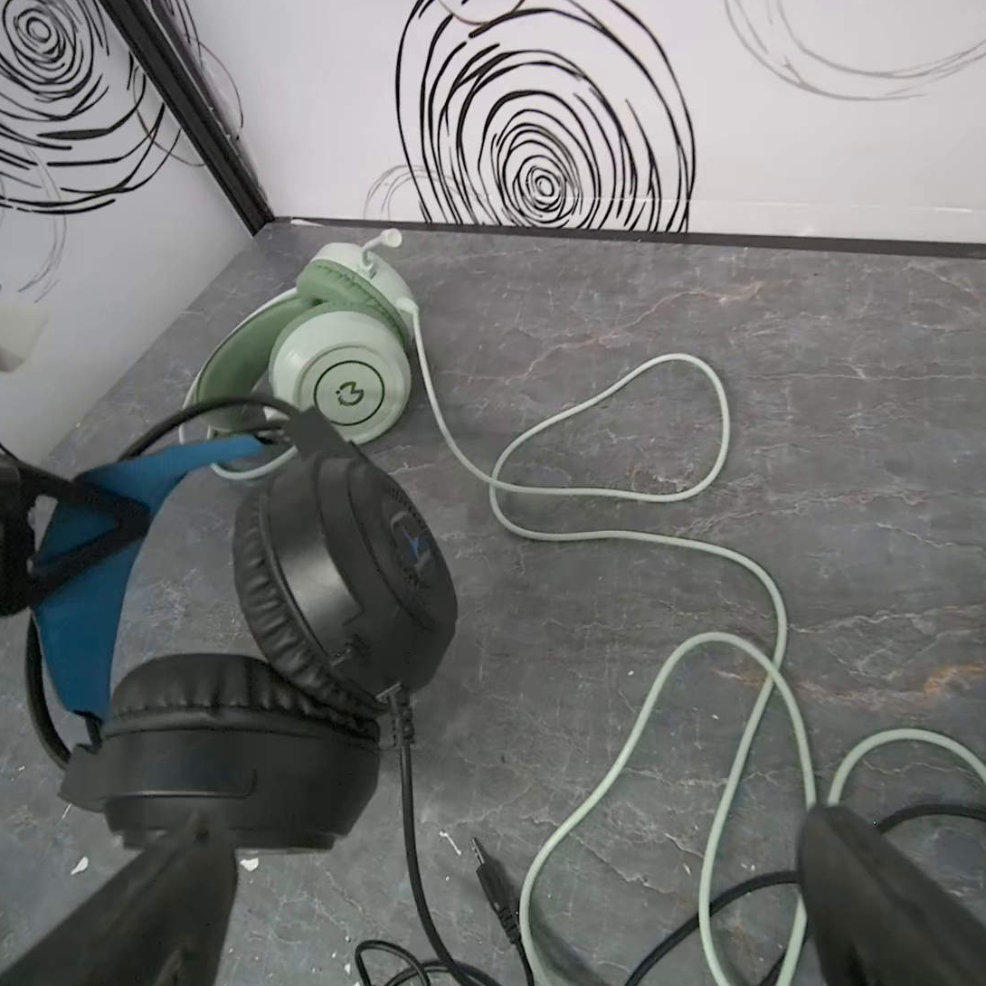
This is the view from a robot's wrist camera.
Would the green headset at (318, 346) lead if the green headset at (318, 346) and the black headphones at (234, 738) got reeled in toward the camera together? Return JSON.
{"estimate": "no"}
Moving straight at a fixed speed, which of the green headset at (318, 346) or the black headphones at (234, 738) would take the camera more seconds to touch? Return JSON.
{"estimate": "the green headset"}
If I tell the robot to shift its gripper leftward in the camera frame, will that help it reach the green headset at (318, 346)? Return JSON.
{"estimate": "yes"}
